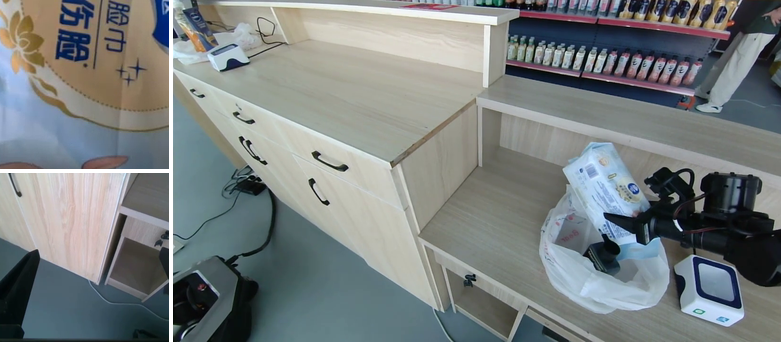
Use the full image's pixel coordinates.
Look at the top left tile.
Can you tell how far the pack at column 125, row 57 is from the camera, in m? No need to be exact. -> 0.07 m from the camera.
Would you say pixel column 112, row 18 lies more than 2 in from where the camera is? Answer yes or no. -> yes
